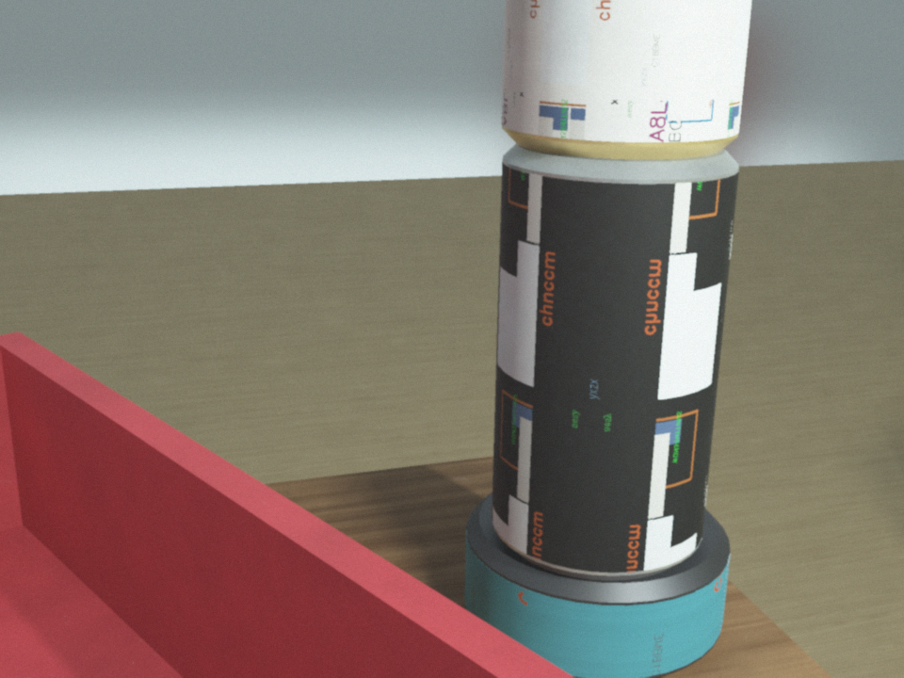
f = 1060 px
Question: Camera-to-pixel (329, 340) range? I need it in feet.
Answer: It's roughly 8.5ft from the lens.

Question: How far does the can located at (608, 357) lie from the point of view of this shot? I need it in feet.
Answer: 0.9ft, roughly.

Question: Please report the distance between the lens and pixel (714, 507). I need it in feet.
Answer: It's 5.9ft away.

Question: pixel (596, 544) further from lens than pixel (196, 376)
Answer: No

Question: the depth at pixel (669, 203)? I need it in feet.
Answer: That's 0.9ft.

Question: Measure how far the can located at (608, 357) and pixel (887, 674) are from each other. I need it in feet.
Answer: I'd say 4.1ft.

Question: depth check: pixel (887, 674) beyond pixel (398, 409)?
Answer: No

